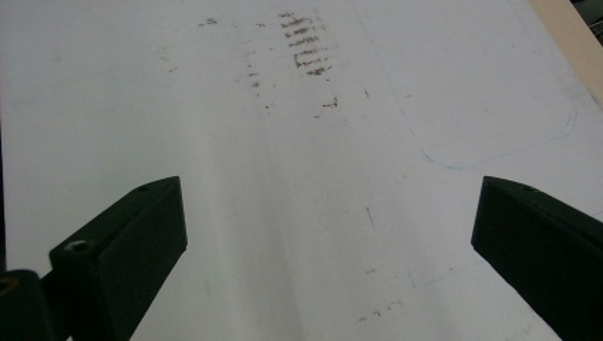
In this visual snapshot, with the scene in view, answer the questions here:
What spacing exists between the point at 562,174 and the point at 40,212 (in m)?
0.41

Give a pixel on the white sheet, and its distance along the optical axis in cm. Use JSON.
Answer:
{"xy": [299, 213], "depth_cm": 22.7}

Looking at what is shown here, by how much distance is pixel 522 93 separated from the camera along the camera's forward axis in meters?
0.29

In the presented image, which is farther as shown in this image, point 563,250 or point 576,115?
point 576,115

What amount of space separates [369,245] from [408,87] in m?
0.15

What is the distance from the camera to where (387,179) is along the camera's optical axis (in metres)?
0.25

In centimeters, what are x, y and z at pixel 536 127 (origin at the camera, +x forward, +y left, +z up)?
(28.4, -21.9, 4.0)

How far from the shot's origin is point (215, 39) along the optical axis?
0.872 ft

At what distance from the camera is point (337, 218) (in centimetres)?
23.0

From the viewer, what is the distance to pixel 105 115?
0.755ft

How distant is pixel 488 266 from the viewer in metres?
0.23

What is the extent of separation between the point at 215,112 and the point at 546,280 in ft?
0.73

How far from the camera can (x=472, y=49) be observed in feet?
1.00

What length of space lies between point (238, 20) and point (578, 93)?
33.8cm

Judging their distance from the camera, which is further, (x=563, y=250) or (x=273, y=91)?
(x=273, y=91)

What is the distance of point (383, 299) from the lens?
215 millimetres

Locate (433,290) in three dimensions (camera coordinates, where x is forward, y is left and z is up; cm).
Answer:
(22.2, -9.5, -8.7)

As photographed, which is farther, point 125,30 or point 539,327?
point 125,30
